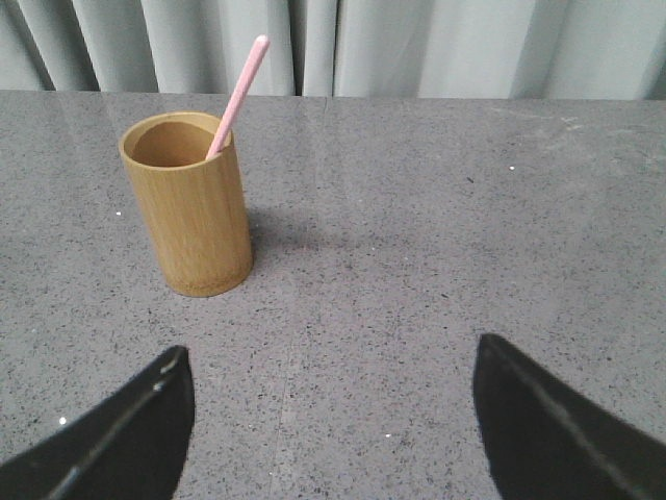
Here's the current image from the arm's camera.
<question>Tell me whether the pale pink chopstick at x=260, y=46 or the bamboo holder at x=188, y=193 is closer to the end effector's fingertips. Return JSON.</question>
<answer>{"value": "pale pink chopstick"}</answer>
